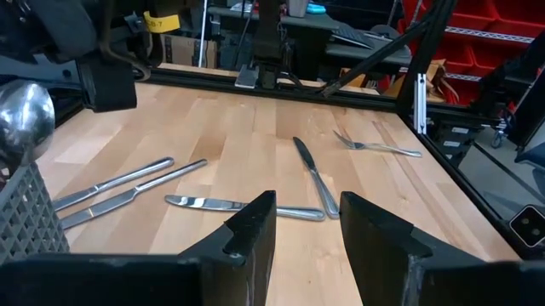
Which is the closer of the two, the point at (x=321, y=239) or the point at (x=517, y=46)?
point at (x=321, y=239)

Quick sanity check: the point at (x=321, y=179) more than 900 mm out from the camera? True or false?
False

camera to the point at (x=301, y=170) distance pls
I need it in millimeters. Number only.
462

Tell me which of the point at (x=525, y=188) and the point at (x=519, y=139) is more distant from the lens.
point at (x=519, y=139)

